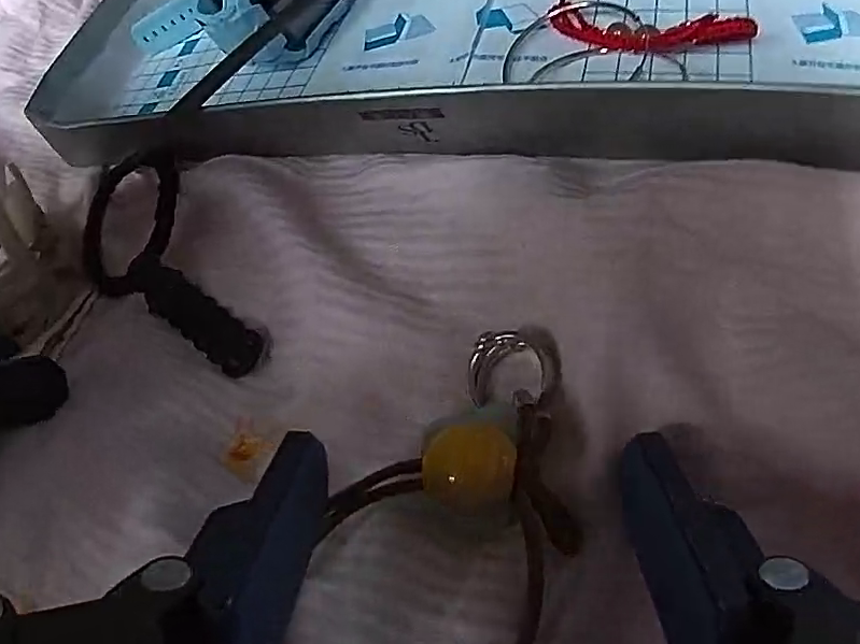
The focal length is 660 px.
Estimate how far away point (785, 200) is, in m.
0.14
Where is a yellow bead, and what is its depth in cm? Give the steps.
Position in the image: (469, 459)
Edges: (422, 466), (513, 466)
Size in the image = 513 - 422 = 91 px
Real size ≈ 1.6 cm
Distance from the camera = focal length × real size / size in the image = 660 × 1.6 / 91 = 11.6 cm
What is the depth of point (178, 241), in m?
0.19
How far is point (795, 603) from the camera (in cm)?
6.7
